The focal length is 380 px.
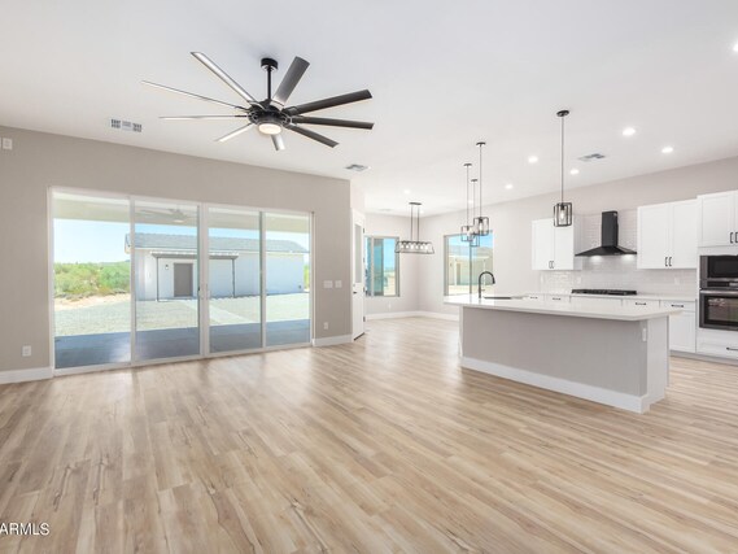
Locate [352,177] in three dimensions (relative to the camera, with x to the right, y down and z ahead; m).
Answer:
(-0.31, -1.86, 7.12)

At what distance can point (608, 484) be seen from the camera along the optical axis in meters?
2.37

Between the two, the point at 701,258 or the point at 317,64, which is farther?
the point at 701,258

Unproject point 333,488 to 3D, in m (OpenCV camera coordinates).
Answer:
(-0.21, 1.31, 2.36)

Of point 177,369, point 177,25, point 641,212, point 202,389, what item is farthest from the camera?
point 641,212

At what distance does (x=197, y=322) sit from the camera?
589 centimetres

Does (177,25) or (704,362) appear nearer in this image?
(177,25)

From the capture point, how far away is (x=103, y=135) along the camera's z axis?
4962 mm

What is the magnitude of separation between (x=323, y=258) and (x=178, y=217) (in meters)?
2.44

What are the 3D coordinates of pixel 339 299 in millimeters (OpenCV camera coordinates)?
(-554, 413, 7172)

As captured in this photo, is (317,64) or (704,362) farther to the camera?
(704,362)

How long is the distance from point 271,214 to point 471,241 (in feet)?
11.2

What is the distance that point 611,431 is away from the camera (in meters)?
3.16

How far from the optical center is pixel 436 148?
539cm

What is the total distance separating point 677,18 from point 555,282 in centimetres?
604

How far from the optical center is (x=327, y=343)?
23.0ft

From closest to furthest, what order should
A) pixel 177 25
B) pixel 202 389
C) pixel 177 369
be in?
pixel 177 25 < pixel 202 389 < pixel 177 369

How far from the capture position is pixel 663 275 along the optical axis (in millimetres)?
6456

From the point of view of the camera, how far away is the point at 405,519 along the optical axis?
6.75ft

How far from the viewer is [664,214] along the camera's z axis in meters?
6.12

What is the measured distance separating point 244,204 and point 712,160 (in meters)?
7.35

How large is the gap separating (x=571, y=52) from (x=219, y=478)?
4049mm

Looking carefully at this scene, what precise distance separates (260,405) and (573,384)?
330 centimetres
